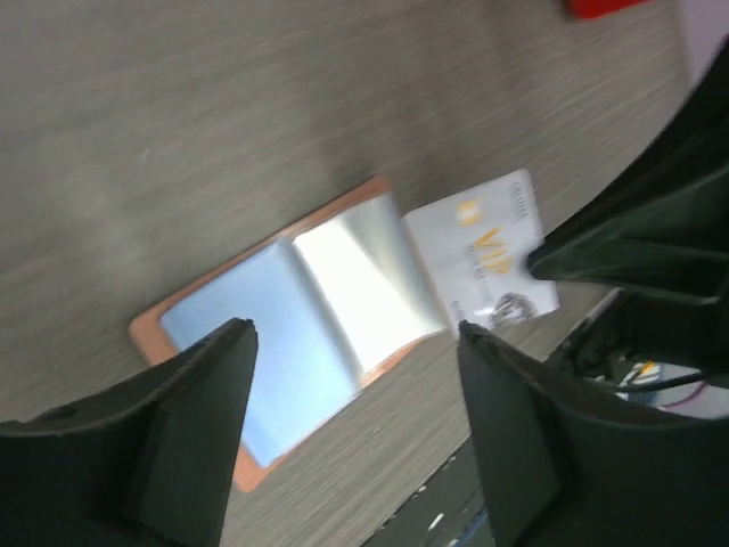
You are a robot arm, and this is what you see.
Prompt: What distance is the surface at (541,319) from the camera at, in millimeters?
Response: 367 mm.

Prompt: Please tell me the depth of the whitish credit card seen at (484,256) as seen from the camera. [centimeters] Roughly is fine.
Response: 21 cm.

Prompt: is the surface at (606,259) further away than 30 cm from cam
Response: No.

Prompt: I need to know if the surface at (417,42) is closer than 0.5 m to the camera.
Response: Yes.

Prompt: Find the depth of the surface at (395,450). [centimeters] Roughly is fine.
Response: 29 cm.

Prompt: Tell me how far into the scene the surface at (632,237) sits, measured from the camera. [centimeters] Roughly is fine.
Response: 19 cm.

